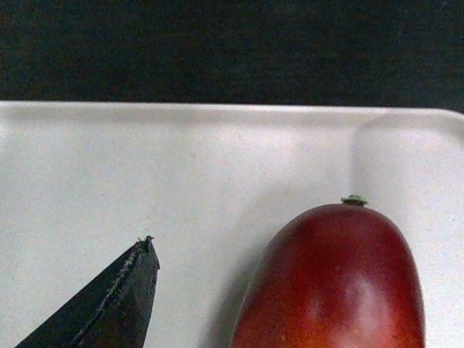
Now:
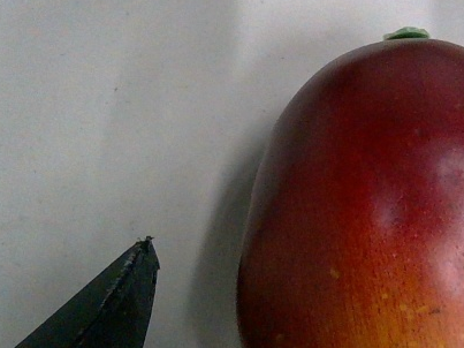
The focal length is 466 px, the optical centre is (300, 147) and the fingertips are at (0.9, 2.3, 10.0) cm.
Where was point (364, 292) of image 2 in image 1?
out of view
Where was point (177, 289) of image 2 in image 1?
[198, 336]
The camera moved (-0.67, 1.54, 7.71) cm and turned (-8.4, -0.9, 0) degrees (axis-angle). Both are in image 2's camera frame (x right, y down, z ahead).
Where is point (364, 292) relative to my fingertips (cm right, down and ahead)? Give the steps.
In image 1: out of view, so can't triangulate
Depth by eye ≈ 6.6 cm
Right of the camera = (x − centre x) × depth / focal length = (364 − 300) × 6.6 / 466 = 0.9 cm
Down from the camera = (y − centre y) × depth / focal length = (292 − 147) × 6.6 / 466 = 2.1 cm
From the fingertips = (right, down, depth) − fingertips = (0.9, 2.1, 6.6) − (0.9, 2.3, 10.0) = (0.0, -0.2, -3.4) cm
Would closing now pinch that exact spot? no
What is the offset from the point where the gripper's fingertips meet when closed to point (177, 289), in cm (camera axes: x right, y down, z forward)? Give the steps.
In image 1: (198, 336)
Lens distortion: small
With the camera's turn undone = (198, 336) rotated by (8.4, 0.9, 0) degrees = (210, 260)
Disparity in x = 210 − 177 = 33 px
Pixels from centre = 210 − 300 = -90 px
Depth = (focal length × move right − pixels from centre × move ahead) / disparity = (466 × (-0.67) − (-90) × 7.71) / 33 = (-312.22 − (-693.9)) / 33 = 381.68 / 33 = 11.6 cm
Right of the camera = (x − centre x) × depth / focal length = (177 − 300) × 11.6 / 466 = -3.1 cm
Down from the camera = (y − centre y) × depth / focal length = (289 − 147) × 11.6 / 466 = 3.5 cm
From the fingertips = (right, down, depth) − fingertips = (-3.1, 3.5, 11.6) − (0.9, 2.3, 10.0) = (-4.0, 1.2, 1.6) cm
Would closing now pinch that exact spot? no
